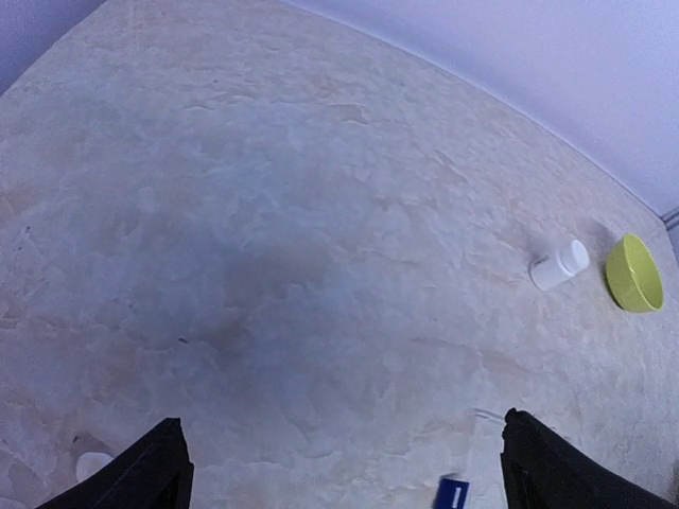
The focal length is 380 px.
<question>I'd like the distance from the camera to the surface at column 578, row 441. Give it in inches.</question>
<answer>approx. 11.1 inches</answer>
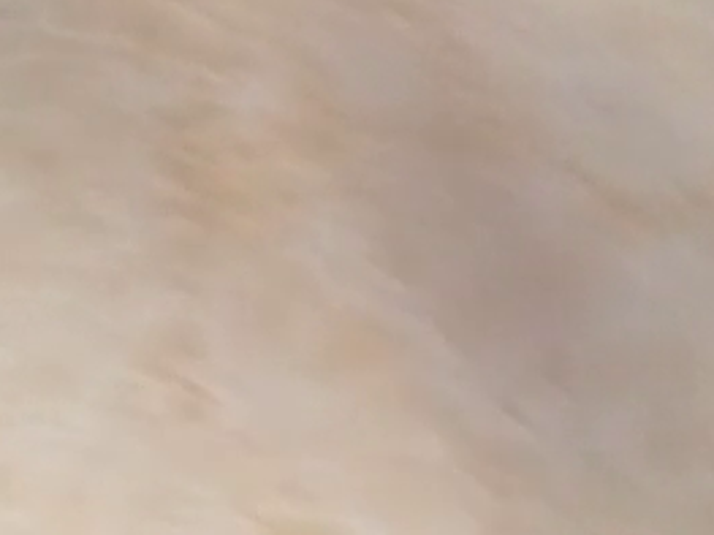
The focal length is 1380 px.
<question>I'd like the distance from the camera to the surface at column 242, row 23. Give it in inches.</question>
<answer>approx. 21.6 inches</answer>
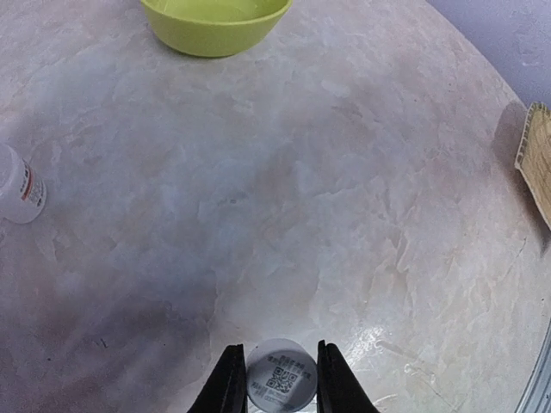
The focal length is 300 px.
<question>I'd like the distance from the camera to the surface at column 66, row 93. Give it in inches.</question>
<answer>approx. 6.6 inches</answer>
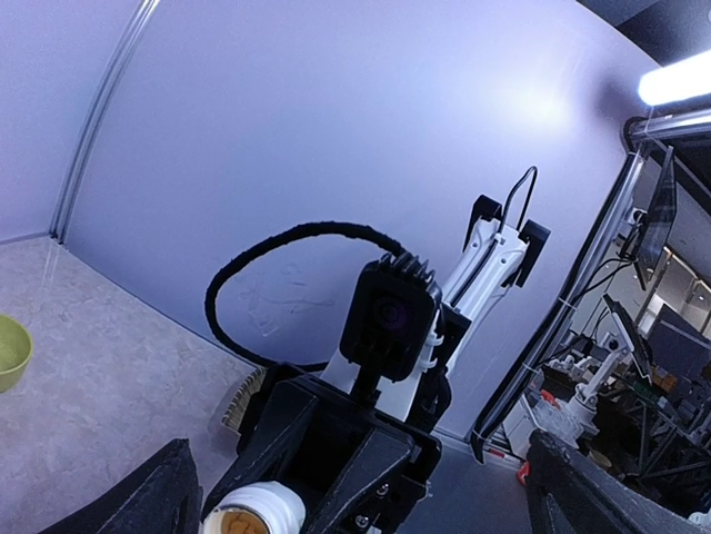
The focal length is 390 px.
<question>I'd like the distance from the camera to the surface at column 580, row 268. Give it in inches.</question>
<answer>approx. 26.3 inches</answer>
